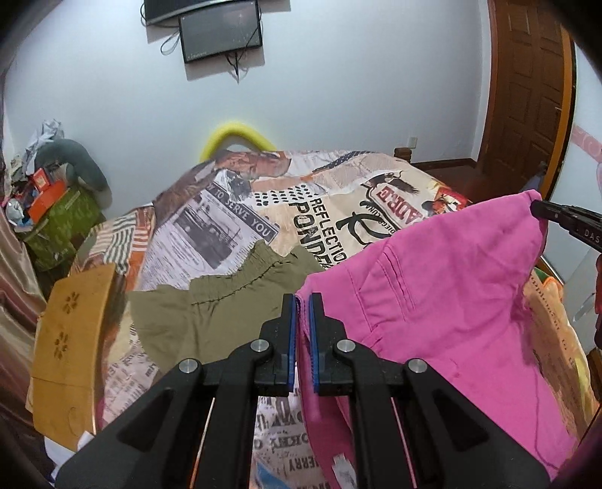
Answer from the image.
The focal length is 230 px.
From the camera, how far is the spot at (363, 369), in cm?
6.4 centimetres from the camera.

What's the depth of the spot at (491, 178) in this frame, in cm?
Looks like 149.9 centimetres.

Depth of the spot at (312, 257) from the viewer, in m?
Looks like 0.344 metres.

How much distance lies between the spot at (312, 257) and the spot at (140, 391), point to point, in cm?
My estimate is 32.6 centimetres.

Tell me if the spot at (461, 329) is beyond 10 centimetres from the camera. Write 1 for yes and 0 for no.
1

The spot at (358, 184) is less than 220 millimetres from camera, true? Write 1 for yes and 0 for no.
0

